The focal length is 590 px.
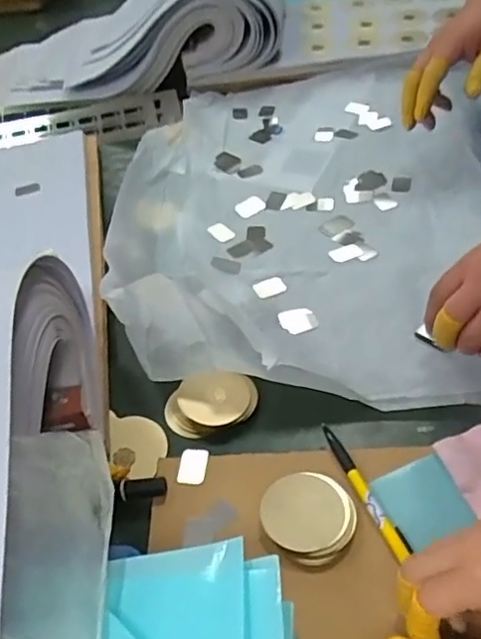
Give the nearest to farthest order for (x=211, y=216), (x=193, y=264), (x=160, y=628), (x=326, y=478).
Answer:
1. (x=160, y=628)
2. (x=326, y=478)
3. (x=193, y=264)
4. (x=211, y=216)

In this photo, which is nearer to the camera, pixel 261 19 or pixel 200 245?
pixel 200 245

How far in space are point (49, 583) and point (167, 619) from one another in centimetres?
7.5

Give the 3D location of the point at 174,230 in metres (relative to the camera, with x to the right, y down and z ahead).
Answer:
(-0.079, -0.104, 0.698)

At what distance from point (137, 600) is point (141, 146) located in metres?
0.618

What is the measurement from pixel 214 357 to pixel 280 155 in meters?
0.405

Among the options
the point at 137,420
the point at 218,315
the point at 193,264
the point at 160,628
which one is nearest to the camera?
the point at 160,628

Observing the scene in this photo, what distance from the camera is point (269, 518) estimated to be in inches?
16.67

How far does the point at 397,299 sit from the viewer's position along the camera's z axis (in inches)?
23.72

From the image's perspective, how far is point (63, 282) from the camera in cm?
50.5

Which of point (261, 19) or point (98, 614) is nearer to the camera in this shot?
point (98, 614)

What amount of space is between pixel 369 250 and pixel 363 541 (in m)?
0.332

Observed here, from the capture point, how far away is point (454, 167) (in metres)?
0.735

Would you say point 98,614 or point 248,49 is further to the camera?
point 248,49

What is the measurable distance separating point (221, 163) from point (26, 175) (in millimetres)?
258

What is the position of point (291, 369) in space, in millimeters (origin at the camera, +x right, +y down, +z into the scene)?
(42, 42, 491)

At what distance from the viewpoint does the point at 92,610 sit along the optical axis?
33.6 cm

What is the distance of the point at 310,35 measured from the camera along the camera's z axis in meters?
0.925

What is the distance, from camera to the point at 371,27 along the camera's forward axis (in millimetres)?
927

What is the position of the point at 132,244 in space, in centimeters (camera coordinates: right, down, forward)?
(-11.9, -8.2, 64.4)

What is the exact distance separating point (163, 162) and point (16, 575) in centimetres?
58.8

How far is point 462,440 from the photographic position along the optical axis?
0.458 metres

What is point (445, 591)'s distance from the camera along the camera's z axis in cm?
33.1
